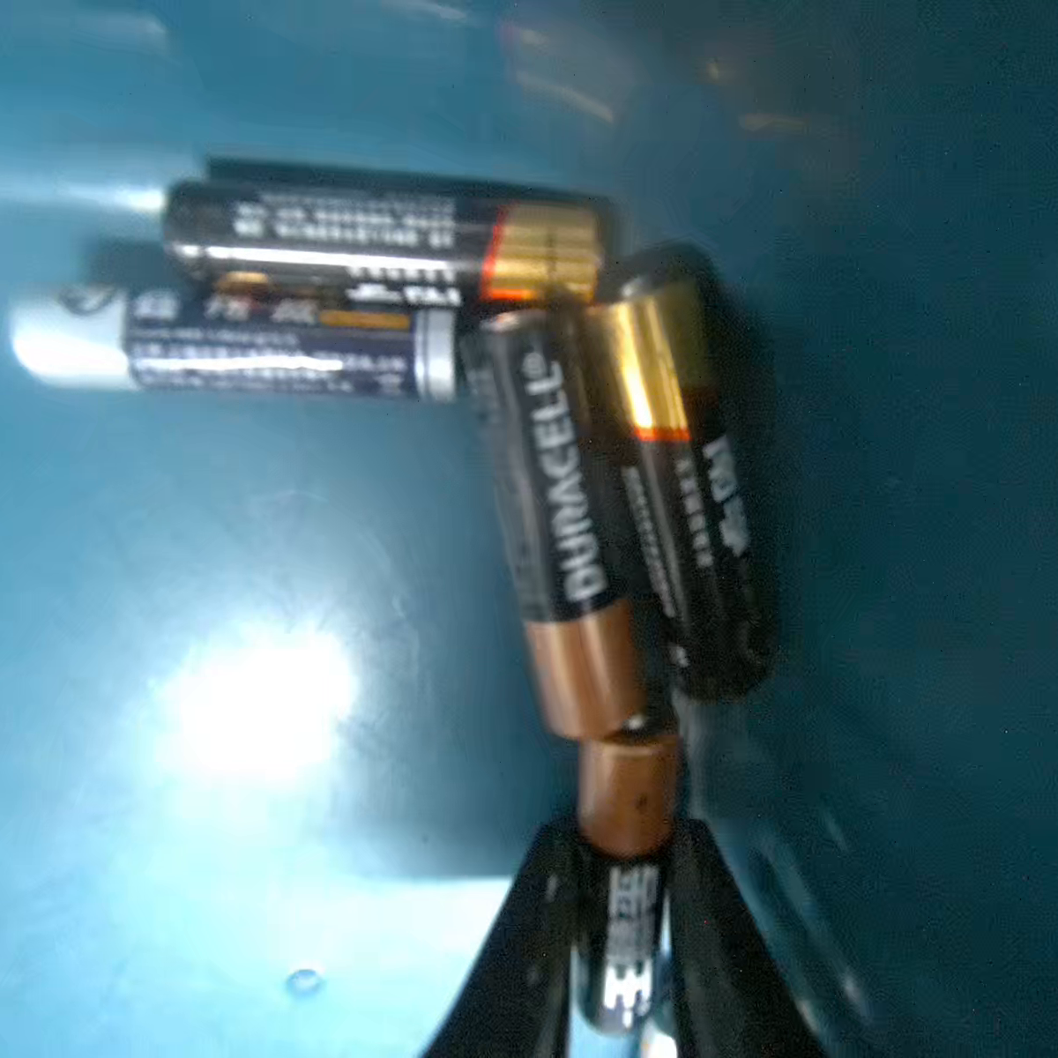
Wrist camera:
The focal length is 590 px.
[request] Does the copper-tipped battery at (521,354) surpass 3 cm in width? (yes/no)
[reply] no
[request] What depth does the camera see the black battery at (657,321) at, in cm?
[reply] 6.4
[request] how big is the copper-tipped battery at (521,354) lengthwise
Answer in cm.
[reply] 4.6
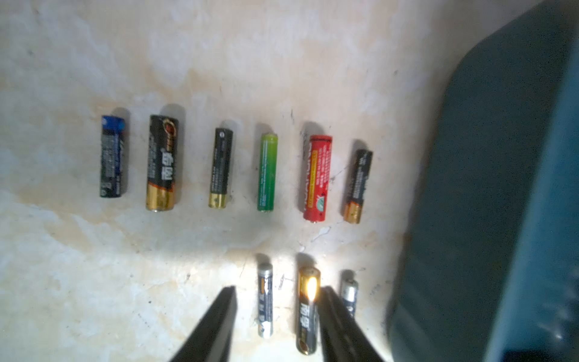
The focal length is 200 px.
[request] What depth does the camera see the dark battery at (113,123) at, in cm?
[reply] 10.7
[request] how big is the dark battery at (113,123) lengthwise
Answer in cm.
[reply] 4.1
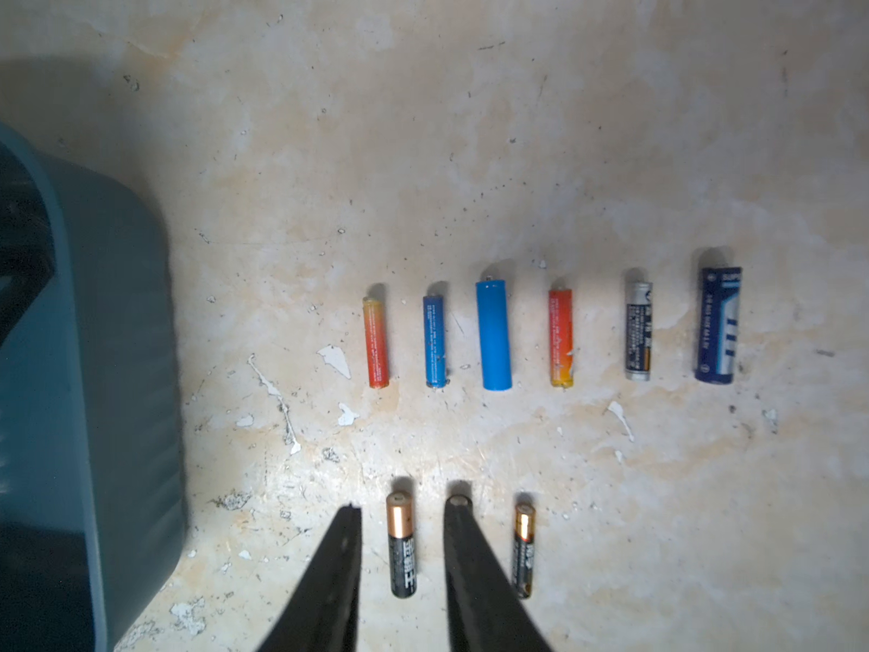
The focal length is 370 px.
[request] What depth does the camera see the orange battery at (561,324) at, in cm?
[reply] 16.9
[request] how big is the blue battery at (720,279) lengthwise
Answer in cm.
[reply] 4.7
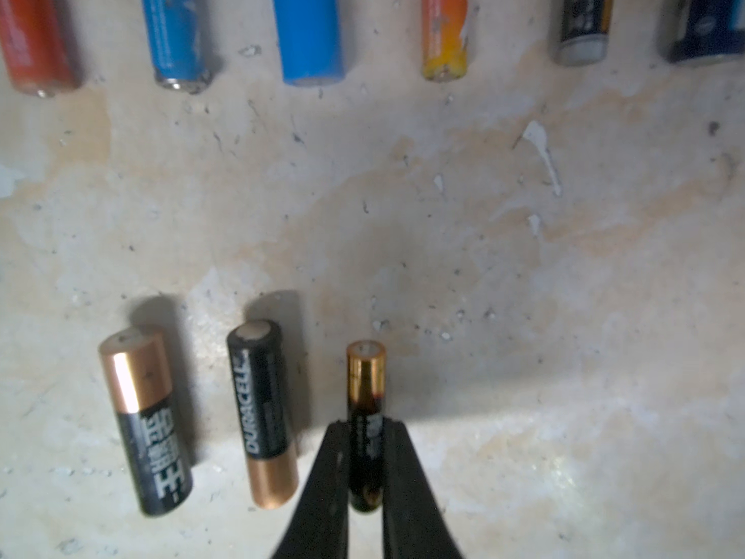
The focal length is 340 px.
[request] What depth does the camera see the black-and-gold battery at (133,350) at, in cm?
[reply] 8.3
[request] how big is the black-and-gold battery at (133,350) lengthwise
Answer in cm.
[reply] 4.8
